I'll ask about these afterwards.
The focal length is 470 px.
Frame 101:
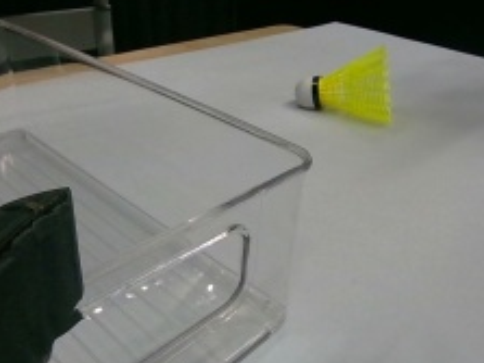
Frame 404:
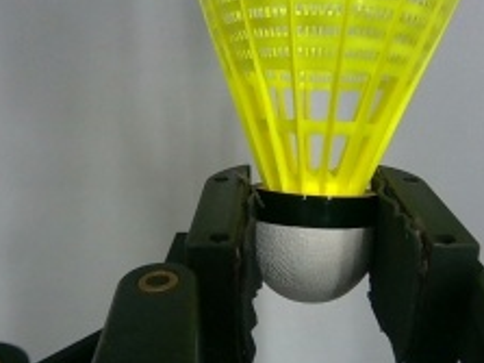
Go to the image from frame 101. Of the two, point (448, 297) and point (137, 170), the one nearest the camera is point (448, 297).
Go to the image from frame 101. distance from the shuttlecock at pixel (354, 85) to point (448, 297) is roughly 8.5 in
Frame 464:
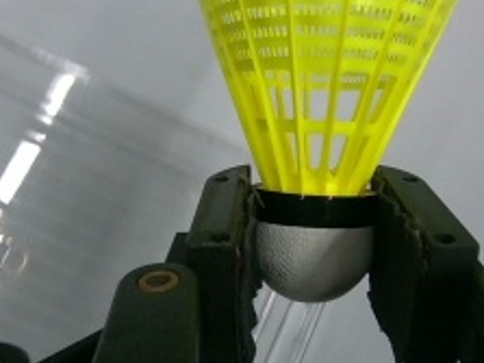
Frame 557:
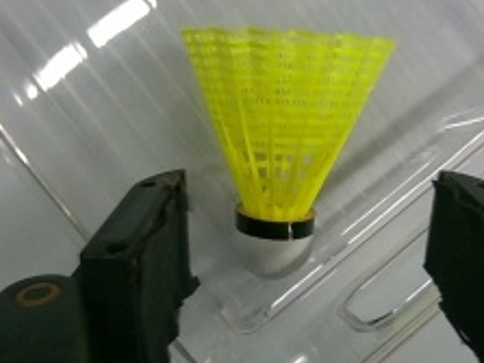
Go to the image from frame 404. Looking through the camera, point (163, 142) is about 8.0 in away.
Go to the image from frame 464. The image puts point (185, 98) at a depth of 10.0 in.
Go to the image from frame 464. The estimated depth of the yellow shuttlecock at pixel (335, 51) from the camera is 3.2 in.
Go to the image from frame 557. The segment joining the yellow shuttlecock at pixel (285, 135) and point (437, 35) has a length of 3.6 in.
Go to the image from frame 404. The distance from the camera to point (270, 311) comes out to 7.4 in.
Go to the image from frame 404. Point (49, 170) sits 7.9 in from the camera.
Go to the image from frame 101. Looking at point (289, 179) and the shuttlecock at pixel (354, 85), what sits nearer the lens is point (289, 179).
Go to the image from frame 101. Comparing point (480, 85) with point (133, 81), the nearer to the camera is point (133, 81).
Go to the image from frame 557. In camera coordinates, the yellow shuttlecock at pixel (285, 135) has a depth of 5.5 in.
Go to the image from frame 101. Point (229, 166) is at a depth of 7.8 in.
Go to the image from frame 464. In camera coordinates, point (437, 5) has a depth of 3.2 in.
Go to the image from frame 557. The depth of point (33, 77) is 7.0 in.
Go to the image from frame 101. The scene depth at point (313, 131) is 14.8 in.
